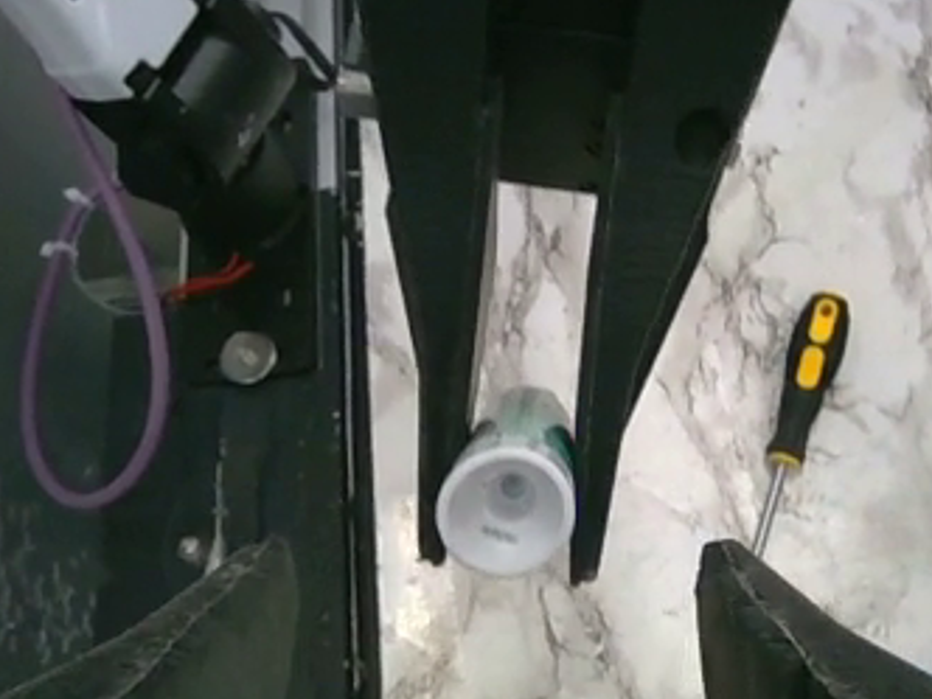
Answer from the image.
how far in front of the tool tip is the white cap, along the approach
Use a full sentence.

Moving straight along its axis, the tool tip reaches the level of the white cap after 1.2 centimeters.

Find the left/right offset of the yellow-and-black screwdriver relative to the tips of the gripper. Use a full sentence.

The lateral move that lines the hand up with the yellow-and-black screwdriver is 13.5 centimeters right.

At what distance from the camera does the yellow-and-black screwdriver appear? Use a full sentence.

Seen from the camera, the yellow-and-black screwdriver lies at a depth of 50.1 centimeters.

